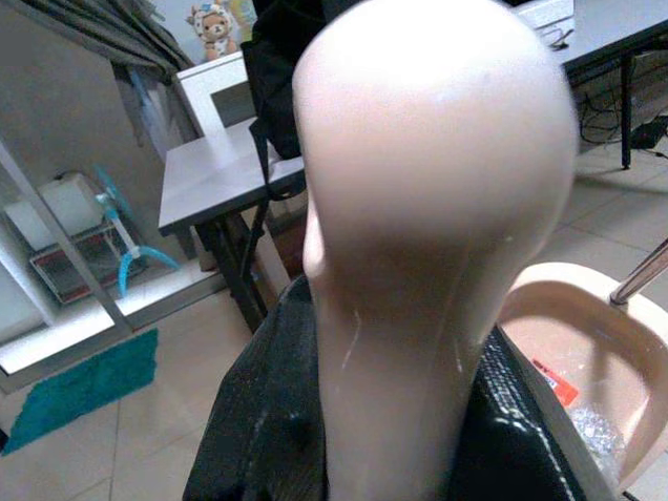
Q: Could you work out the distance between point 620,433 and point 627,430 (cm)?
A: 0.9 centimetres
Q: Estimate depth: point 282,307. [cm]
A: Depth: 7.0 centimetres.
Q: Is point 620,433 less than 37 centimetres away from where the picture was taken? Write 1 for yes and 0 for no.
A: 0
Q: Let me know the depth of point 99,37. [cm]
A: Looks like 123.7 centimetres.
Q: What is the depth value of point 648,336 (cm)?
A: I'd estimate 48.8 centimetres.
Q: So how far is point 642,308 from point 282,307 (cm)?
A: 57.3 centimetres or so.
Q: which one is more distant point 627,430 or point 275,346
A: It would be point 627,430.
